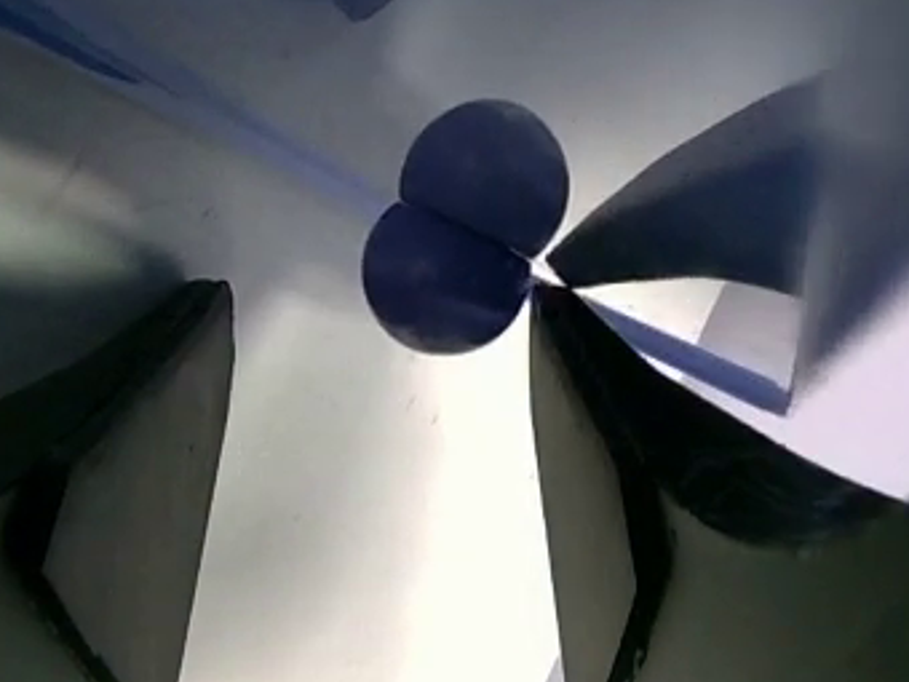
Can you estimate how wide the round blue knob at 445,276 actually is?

~0.8 in

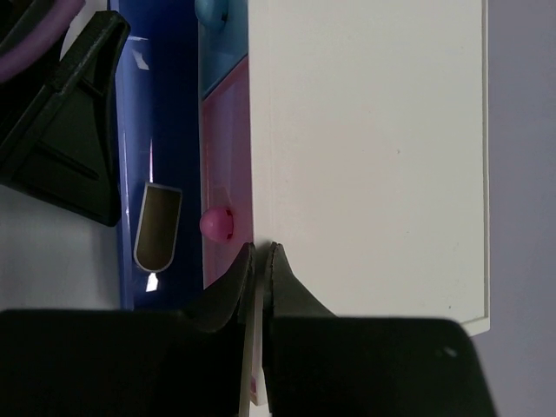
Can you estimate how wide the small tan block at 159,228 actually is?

~1.1 in

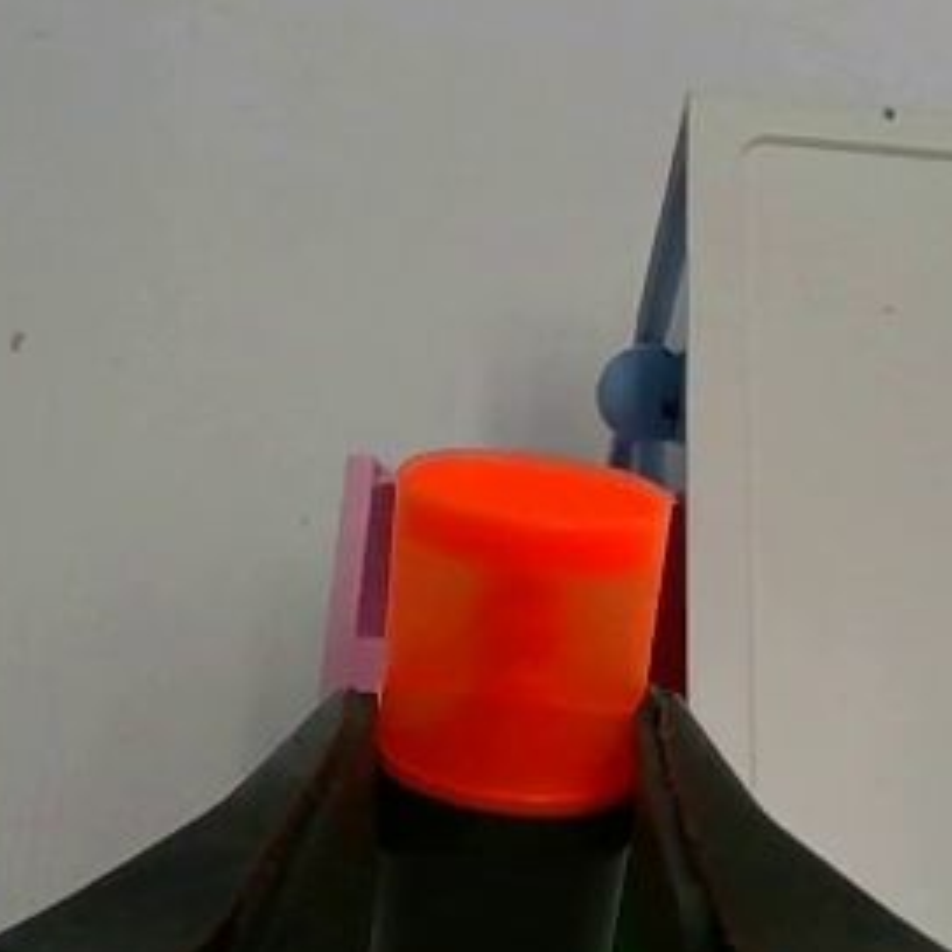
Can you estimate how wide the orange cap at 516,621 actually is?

~1.0 in

